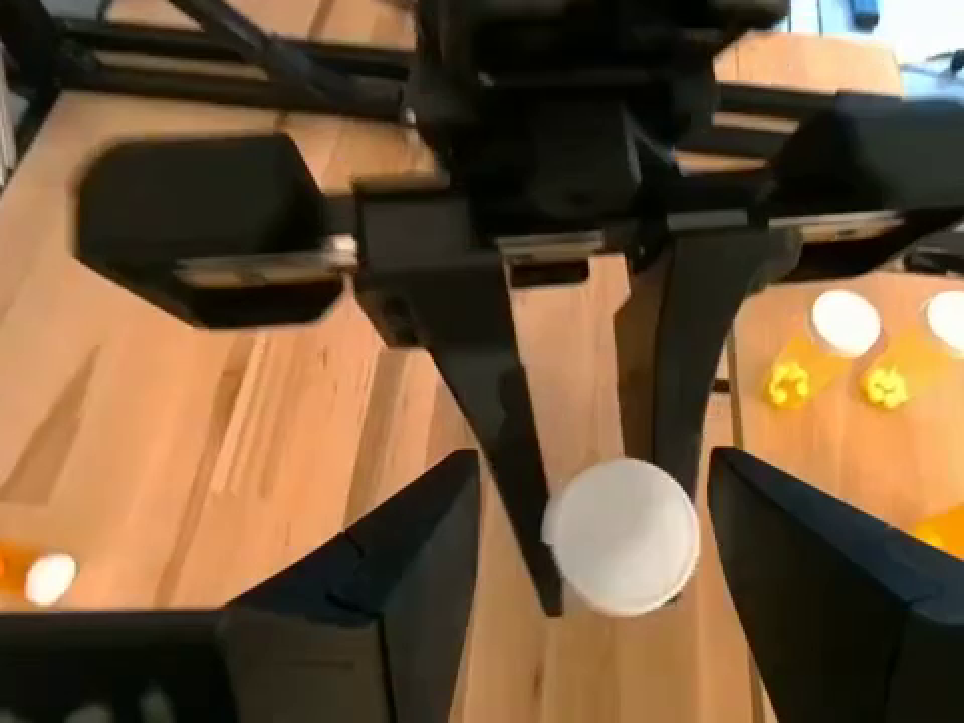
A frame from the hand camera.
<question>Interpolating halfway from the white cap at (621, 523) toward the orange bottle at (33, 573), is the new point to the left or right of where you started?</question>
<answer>left</answer>
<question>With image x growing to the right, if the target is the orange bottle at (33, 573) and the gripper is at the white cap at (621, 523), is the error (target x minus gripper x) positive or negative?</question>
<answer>negative</answer>
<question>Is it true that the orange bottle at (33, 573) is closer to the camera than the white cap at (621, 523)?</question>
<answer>no</answer>
